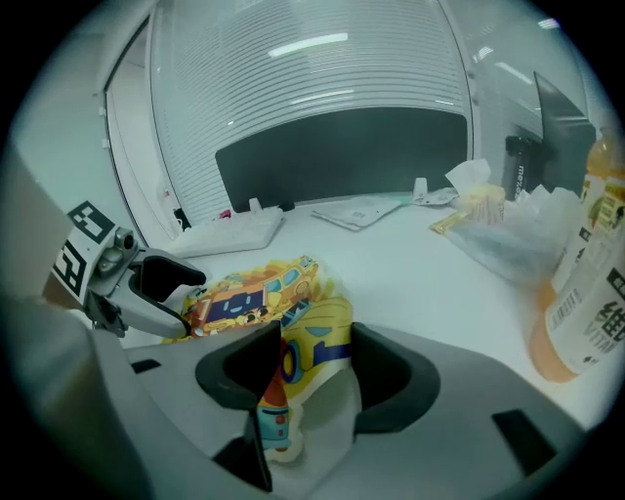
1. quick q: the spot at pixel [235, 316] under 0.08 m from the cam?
No.
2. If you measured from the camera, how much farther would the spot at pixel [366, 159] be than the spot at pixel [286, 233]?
0.058 m.
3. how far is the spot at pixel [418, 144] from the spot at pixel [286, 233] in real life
0.438 m.
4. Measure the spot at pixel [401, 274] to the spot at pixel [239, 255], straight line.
0.268 m.
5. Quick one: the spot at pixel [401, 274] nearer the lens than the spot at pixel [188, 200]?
Yes.
